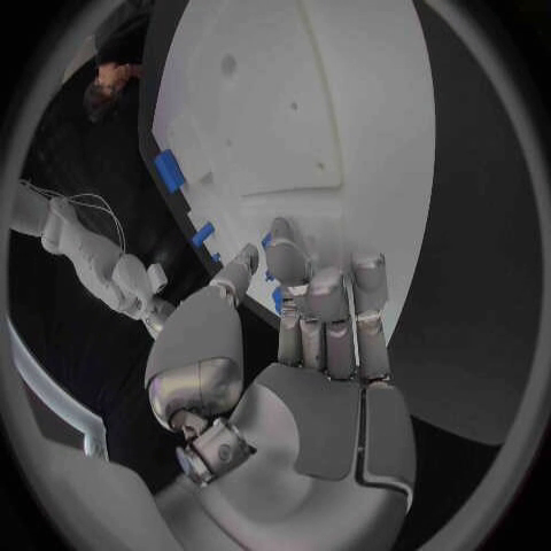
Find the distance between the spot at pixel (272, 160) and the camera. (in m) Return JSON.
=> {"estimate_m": 0.098}
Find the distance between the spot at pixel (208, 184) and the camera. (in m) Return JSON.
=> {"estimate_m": 0.189}
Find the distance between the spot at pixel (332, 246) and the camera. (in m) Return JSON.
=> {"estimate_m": 0.112}
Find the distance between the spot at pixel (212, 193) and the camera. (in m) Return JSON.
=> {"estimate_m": 0.196}
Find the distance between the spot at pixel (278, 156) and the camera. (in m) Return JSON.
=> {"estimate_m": 0.094}
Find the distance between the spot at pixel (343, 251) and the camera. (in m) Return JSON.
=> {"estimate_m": 0.110}
